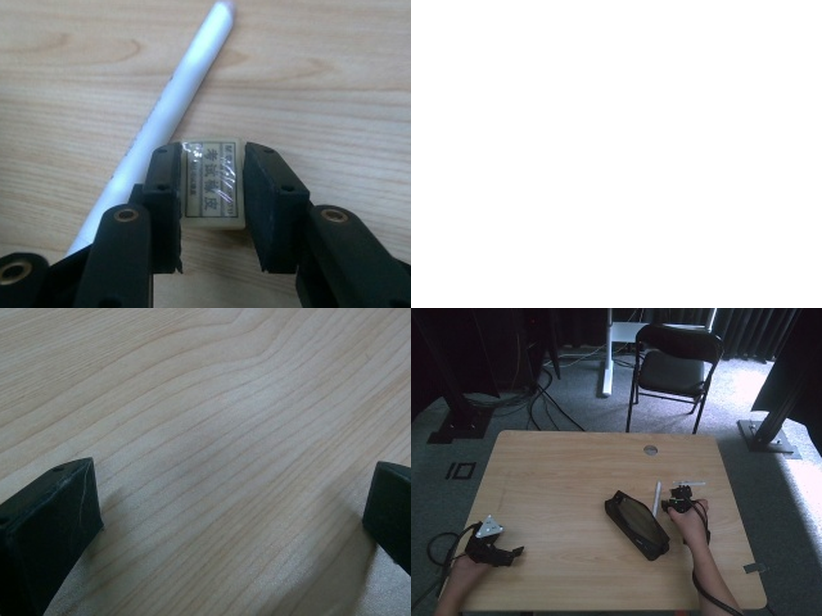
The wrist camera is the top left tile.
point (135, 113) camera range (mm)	132
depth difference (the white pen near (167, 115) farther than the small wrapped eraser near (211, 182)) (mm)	27
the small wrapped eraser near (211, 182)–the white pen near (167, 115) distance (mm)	40
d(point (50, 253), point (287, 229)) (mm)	91
